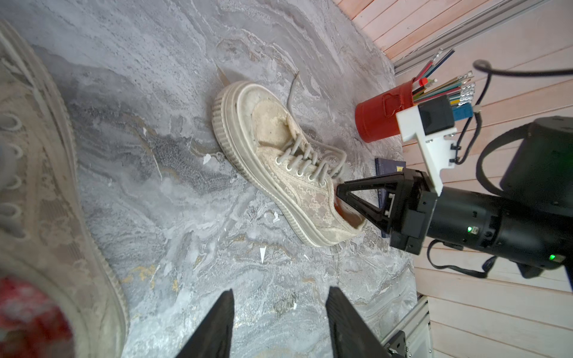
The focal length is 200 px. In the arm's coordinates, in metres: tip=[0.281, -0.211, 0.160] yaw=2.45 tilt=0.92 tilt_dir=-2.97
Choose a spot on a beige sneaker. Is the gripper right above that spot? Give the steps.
Beige sneaker: pixel (50, 254)
Where the gripper would land: (189, 258)
Gap right in the picture ≈ -0.089 m
Gap up in the picture ≈ 0.018 m
Picture right, in the arm's axes = (cos(yaw), sin(yaw)) = (cos(2.45), sin(2.45)) = (-0.770, 0.638)
Picture up, in the arm's axes = (-sin(yaw), cos(yaw)) = (-0.638, -0.770)
Move = gap right * picture right + gap up * picture up = -0.089 * (-0.770, 0.638) + 0.018 * (-0.638, -0.770) = (0.057, -0.071) m
Goal = tip + move = (0.281, -0.211) + (0.057, -0.071) = (0.338, -0.282) m
Length of the move = sqrt(0.057^2 + (-0.071)^2) = 0.091 m
Lined up (within 0.02 m)? 0.091 >= 0.02, so no
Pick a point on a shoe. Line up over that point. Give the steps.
Shoe: pixel (265, 144)
Where the gripper would land: (189, 258)
Gap right in the picture ≈ 0.062 m
Gap up in the picture ≈ 0.115 m
Picture right, in the arm's axes = (cos(yaw), sin(yaw)) = (cos(2.45), sin(2.45)) = (-0.770, 0.638)
Picture up, in the arm's axes = (-sin(yaw), cos(yaw)) = (-0.638, -0.770)
Move = gap right * picture right + gap up * picture up = 0.062 * (-0.770, 0.638) + 0.115 * (-0.638, -0.770) = (-0.121, -0.049) m
Goal = tip + move = (0.281, -0.211) + (-0.121, -0.049) = (0.160, -0.260) m
Length of the move = sqrt((-0.121)^2 + (-0.049)^2) = 0.131 m
Lined up already (within 0.02 m)? 0.131 >= 0.02, so no
